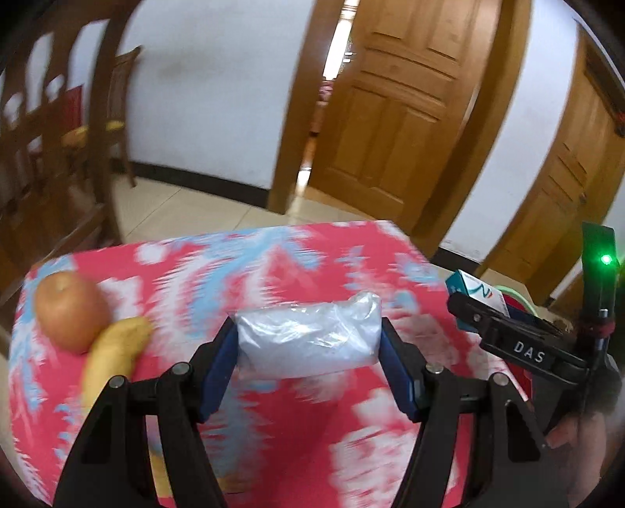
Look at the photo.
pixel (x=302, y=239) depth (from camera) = 12.3 inches.
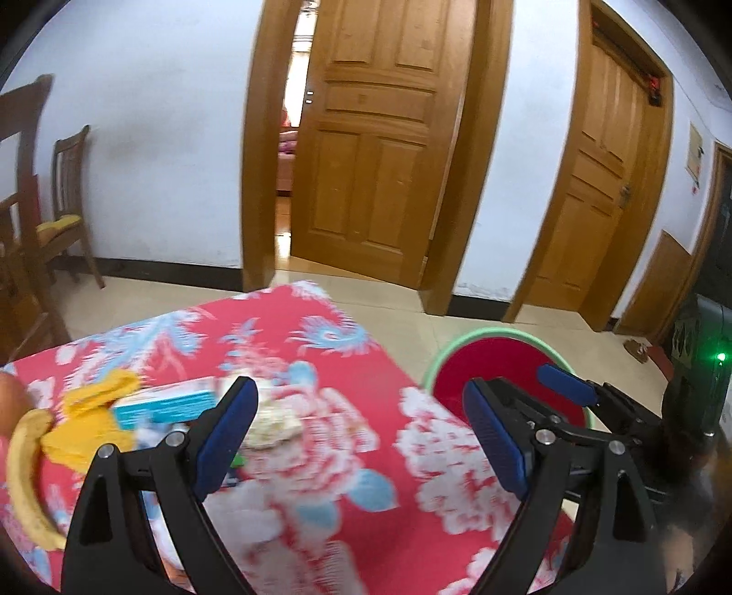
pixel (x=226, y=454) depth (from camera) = 2.9 inches.
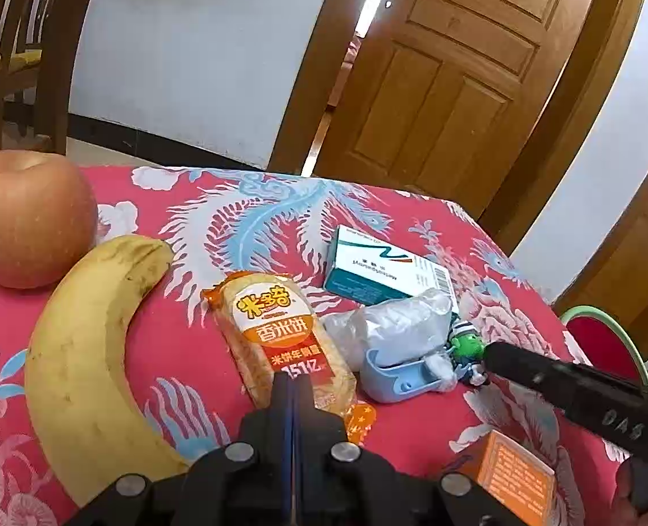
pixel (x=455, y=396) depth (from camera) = 7.3 inches.
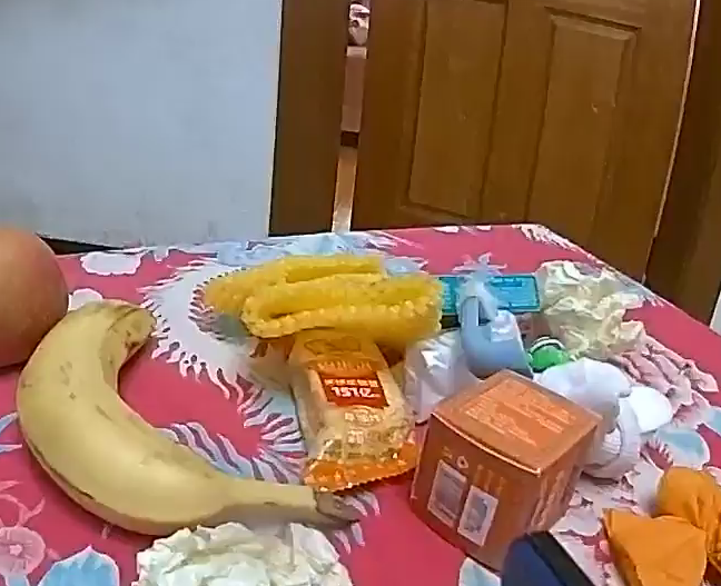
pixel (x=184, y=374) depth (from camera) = 11.9 inches.
